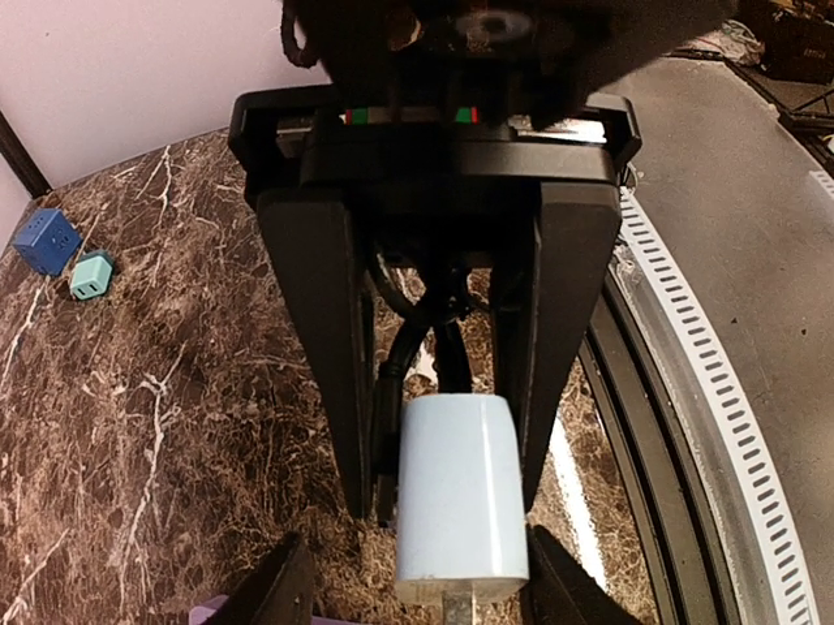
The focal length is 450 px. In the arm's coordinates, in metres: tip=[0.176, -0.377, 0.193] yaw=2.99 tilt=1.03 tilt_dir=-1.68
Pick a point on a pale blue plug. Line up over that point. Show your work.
Pale blue plug: at (461, 488)
Going straight down, the gripper lands at: (417, 551)
Error right in the picture ≈ 0.011 m
Error up in the picture ≈ 0.011 m
Picture right, in the arm's axes = (cos(yaw), sin(yaw)) = (cos(2.99), sin(2.99)) = (-0.989, 0.151)
Picture up, in the arm's axes = (-sin(yaw), cos(yaw)) = (-0.151, -0.989)
Move = error right × picture right + error up × picture up = 0.011 × (-0.989, 0.151) + 0.011 × (-0.151, -0.989) = (-0.013, -0.009) m
Goal = tip + move = (0.176, -0.377) + (-0.013, -0.009) = (0.163, -0.386) m
Distance to move = √((-0.013)² + (-0.009)²) = 0.016 m
Lined up before the move (within 0.02 m)? 0.016 < 0.02, so yes
